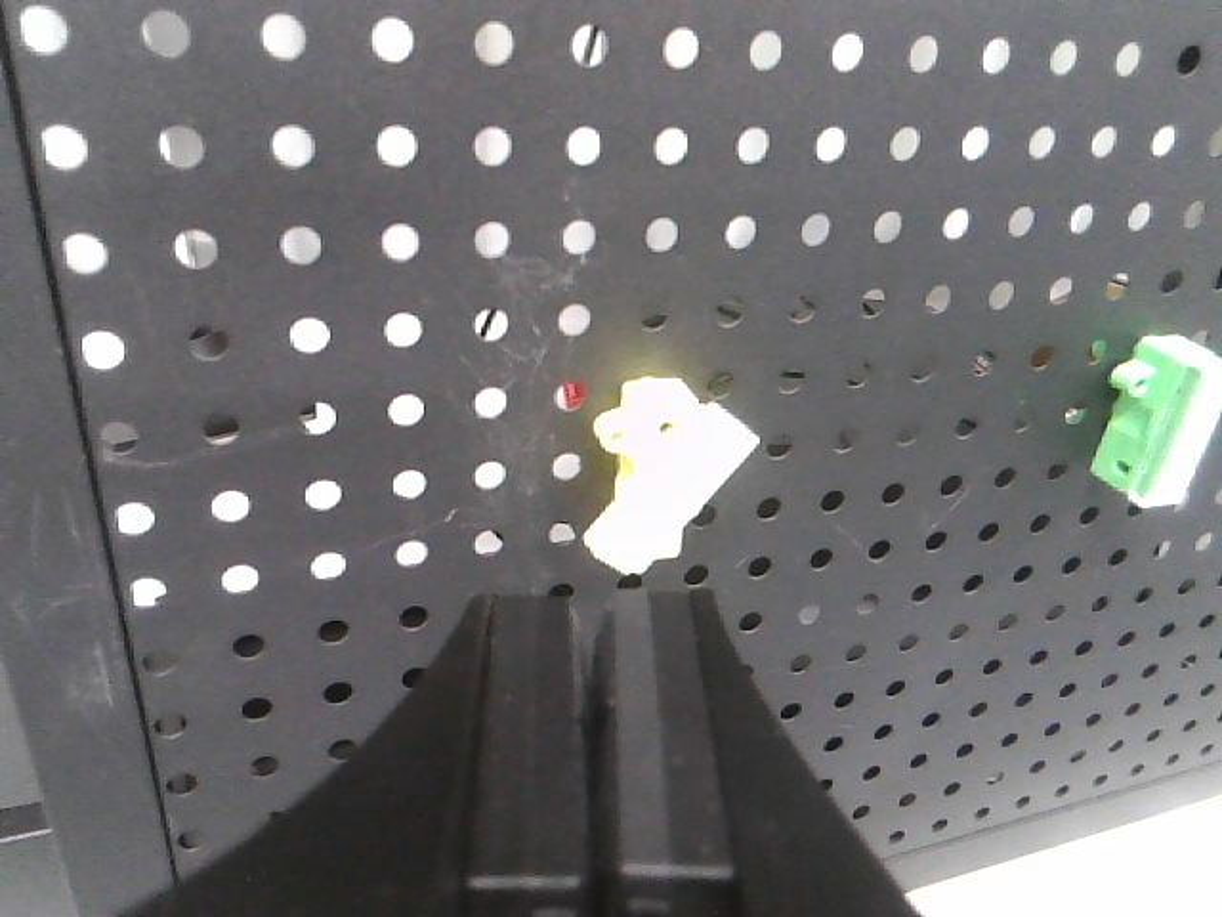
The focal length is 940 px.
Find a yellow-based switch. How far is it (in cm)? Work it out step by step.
Position in the image: (680, 447)
Edge pixels: (591, 551), (698, 402)
Size in the image = √((698 - 591)² + (551 - 402)²) = 183 px
Physical size ≈ 3.6 cm
Depth = focal length × physical size / size in the image = 940 × 3.6 / 183 = 18.5 cm
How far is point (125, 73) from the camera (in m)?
0.140
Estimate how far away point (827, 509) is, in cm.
21.9
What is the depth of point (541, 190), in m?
0.166
